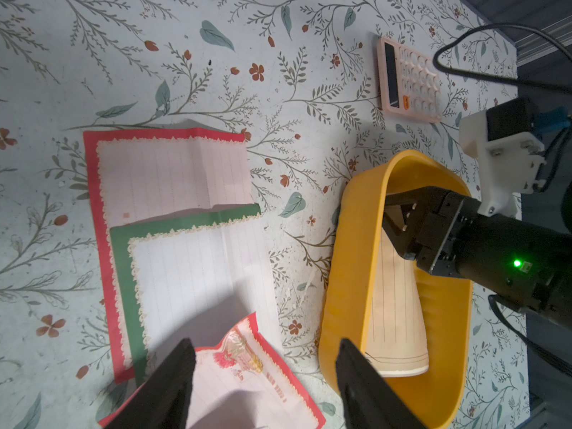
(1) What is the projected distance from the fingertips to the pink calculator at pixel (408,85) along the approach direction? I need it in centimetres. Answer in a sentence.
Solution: The remaining forward travel before the fingers are even with the pink calculator at pixel (408,85) is 28.2 centimeters.
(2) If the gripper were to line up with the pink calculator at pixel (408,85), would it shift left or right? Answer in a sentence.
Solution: For alignment with the pink calculator at pixel (408,85), the direction of travel is right.
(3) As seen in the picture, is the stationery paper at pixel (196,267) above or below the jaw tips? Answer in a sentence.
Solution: In the picture, the stationery paper at pixel (196,267) is above the jaw tips.
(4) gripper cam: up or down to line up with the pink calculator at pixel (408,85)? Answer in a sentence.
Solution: For the fingers to point right at the pink calculator at pixel (408,85), the wrist-cam view says move up.
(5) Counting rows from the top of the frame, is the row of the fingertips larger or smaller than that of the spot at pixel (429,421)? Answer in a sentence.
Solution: The row number is smaller for the fingertips.
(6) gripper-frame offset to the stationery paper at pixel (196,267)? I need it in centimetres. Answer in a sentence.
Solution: Measured from the fingertips in the gripper's own frame, the stationery paper at pixel (196,267) lies 5.4 centimeters to the left, 3.4 centimeters down and 9.1 centimeters forward.
